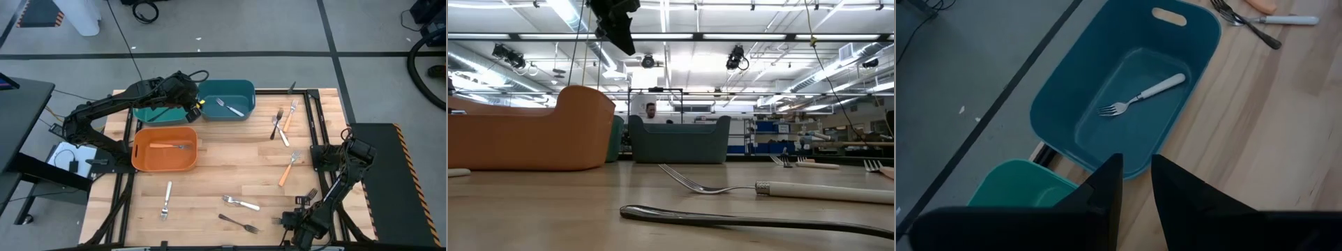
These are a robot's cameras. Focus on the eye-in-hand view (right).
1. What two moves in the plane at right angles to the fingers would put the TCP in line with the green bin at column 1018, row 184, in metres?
left: 0.16 and down: 0.14
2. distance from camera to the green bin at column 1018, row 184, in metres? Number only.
0.33
